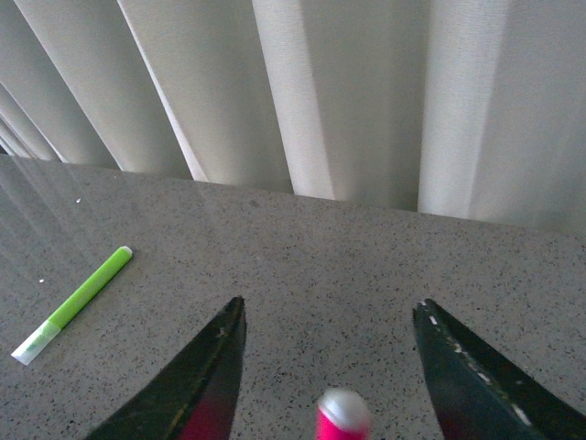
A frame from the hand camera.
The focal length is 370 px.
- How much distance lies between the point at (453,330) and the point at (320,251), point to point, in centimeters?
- approx. 26.5cm
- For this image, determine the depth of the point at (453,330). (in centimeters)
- approx. 8.0cm
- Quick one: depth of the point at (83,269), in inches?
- approx. 15.3in
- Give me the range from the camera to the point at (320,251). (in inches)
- approx. 13.6in
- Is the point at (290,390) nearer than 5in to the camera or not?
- nope
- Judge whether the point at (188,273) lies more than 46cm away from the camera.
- nope
